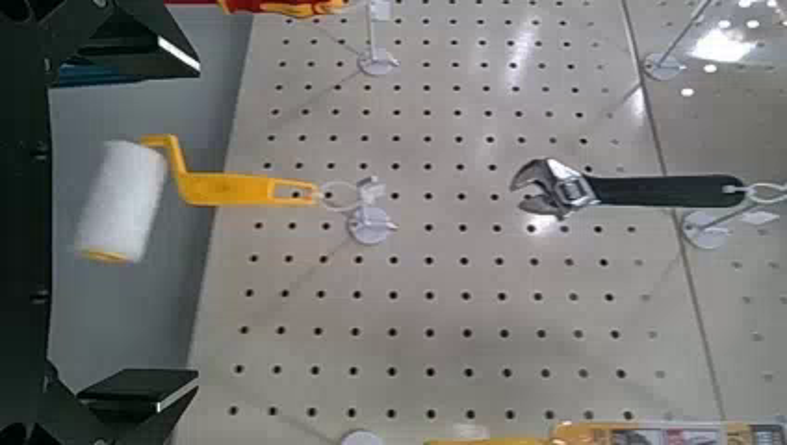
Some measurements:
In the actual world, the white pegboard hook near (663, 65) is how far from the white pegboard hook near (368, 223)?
13.2 inches
